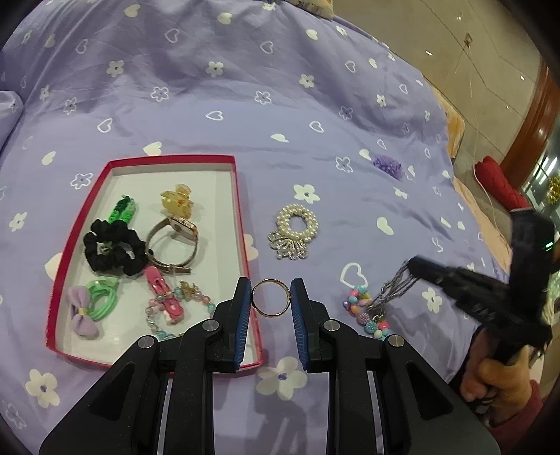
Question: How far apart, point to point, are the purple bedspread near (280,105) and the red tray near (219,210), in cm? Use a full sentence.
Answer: The vector from the purple bedspread near (280,105) to the red tray near (219,210) has a length of 35.3 cm.

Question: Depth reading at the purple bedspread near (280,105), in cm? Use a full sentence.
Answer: The purple bedspread near (280,105) lies at roughly 47.0 cm from the camera.

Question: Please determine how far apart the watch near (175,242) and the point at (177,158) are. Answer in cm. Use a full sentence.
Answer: A string stretched from the watch near (175,242) to the point at (177,158) would measure 14.4 cm.

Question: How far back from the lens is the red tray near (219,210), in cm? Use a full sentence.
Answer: Relative to the camera, the red tray near (219,210) sits at a depth of 27.7 cm.

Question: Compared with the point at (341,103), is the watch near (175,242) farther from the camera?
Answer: No.

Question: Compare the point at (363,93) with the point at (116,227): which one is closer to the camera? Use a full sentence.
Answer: Measured from the camera, the closer of the point at (363,93) and the point at (116,227) is the point at (116,227).

